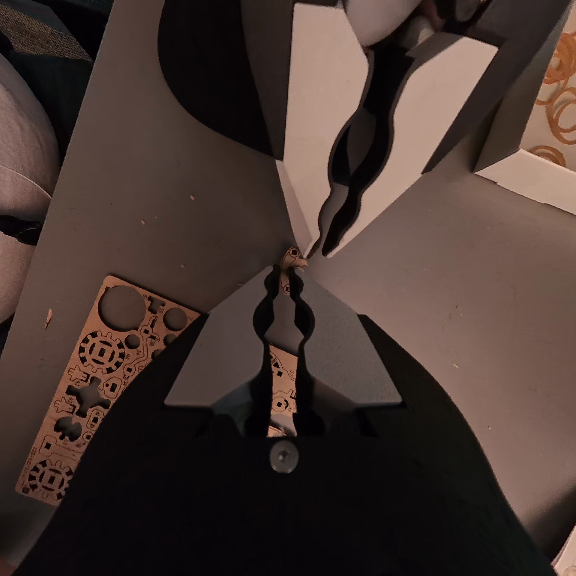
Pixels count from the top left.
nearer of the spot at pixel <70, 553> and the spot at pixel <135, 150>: The spot at pixel <70, 553>.
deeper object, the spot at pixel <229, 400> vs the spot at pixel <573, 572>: The spot at pixel <573, 572>.
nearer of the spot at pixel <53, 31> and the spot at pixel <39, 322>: The spot at pixel <39, 322>.
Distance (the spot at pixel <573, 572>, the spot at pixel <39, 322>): 16.5 inches.
